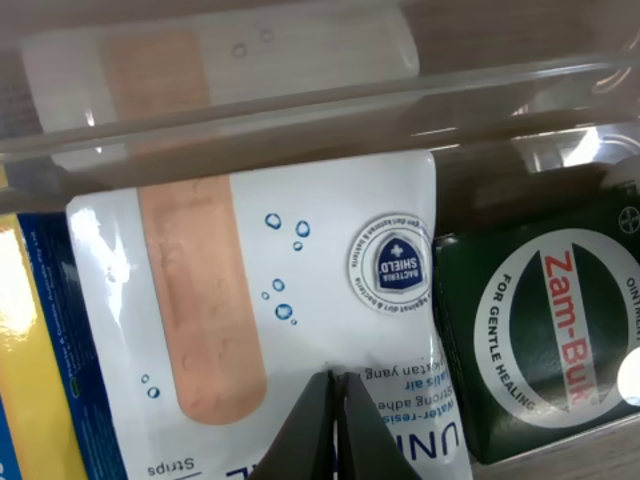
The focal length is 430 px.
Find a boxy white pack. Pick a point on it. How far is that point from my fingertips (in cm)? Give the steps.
Where the fingertips would meet: pixel (335, 394), depth ≈ 9.5 cm
Boxy white pack: pixel (254, 271), depth ≈ 9.1 cm
Forward = object depth - fingertip depth = 9.1 - 9.5 = -0.4 cm
Right of the fingertips ≈ -1.7 cm
Down from the fingertips ≈ -2.7 cm
Total distance = √(forward² + right² + down²) = √((-0.4)² + (-1.7)² + (-2.7)²) = 3.2 cm
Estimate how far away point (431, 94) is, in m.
0.137
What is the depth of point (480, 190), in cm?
14.2
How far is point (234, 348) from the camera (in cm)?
9.2
